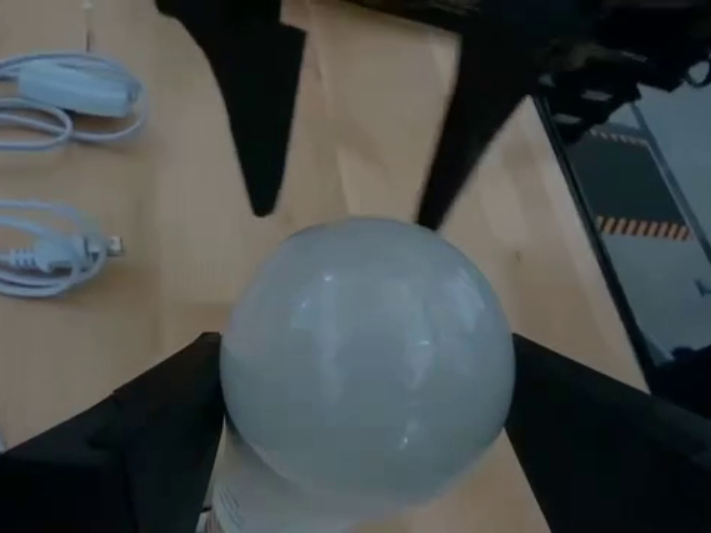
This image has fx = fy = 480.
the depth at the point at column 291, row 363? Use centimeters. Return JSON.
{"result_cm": 8}
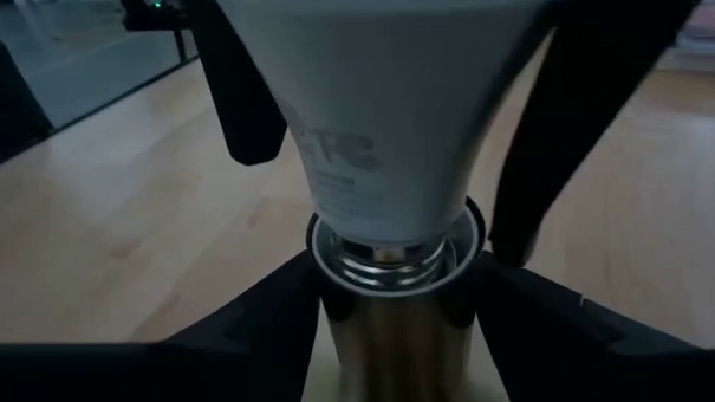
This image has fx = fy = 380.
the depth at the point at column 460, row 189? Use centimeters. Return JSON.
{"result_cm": 7}
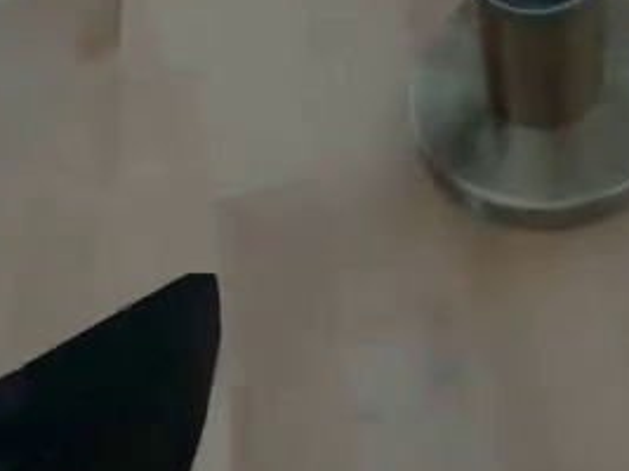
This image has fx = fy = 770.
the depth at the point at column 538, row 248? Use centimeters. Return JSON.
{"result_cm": 25}
